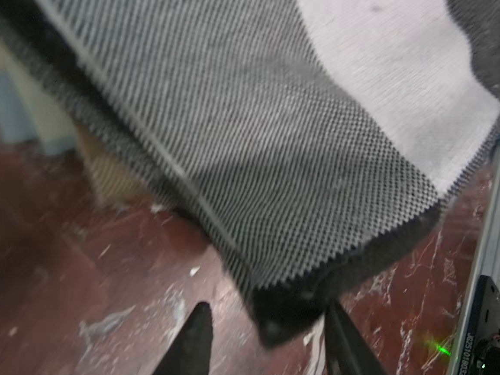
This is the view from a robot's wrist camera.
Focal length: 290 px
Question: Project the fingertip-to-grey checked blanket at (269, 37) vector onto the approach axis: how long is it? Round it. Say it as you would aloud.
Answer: two inches

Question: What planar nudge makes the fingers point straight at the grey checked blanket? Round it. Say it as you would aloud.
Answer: right zero inches; up three inches

